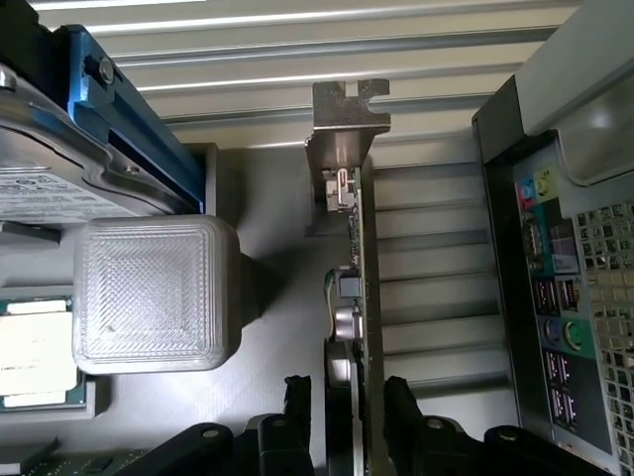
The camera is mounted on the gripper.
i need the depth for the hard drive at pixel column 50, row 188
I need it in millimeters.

128 millimetres

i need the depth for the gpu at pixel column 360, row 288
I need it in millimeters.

133 millimetres

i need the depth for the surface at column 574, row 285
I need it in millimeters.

168 millimetres

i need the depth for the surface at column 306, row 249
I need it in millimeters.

213 millimetres

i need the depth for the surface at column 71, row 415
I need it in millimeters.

188 millimetres

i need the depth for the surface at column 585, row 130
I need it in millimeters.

162 millimetres

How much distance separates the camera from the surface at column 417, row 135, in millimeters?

226 millimetres

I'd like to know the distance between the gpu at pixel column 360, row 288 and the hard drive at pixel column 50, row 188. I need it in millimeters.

109 millimetres

